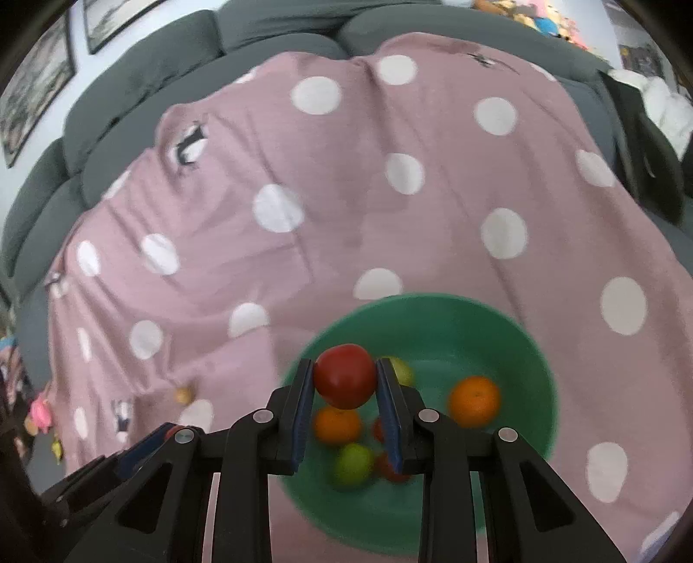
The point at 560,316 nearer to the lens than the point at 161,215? yep
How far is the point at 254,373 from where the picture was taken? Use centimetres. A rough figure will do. 31
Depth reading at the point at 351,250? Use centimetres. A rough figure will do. 39
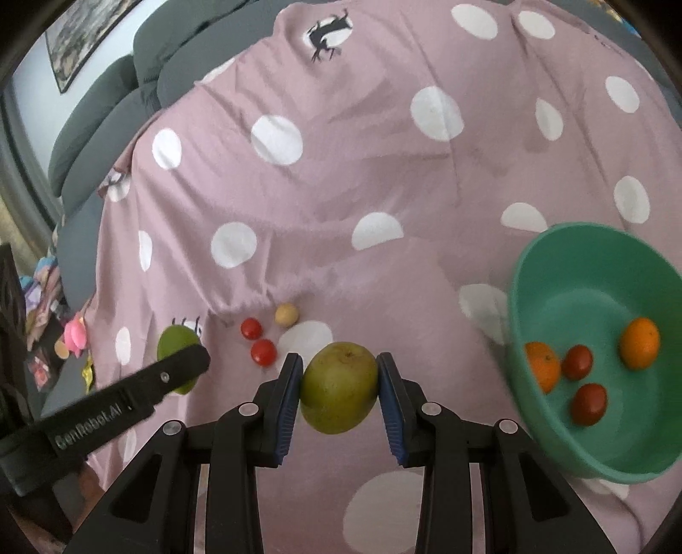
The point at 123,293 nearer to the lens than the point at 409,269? nope
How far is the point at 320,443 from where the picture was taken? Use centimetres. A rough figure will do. 19
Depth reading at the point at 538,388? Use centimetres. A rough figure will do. 9
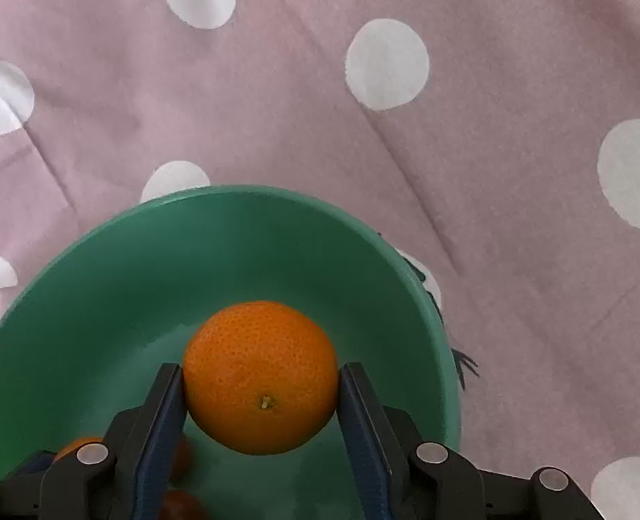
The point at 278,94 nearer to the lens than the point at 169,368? nope
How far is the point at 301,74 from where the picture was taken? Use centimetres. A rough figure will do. 31
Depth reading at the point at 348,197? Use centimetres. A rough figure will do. 29
